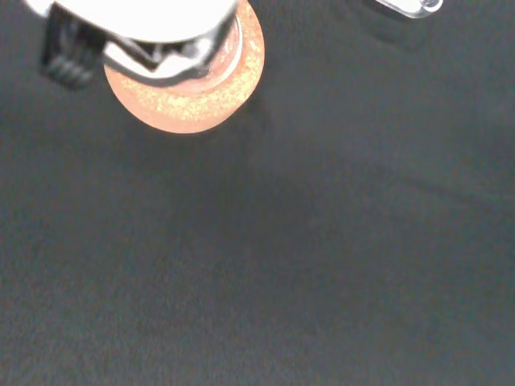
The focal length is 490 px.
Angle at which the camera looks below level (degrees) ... 72 deg
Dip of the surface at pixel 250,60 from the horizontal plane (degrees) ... 11 deg
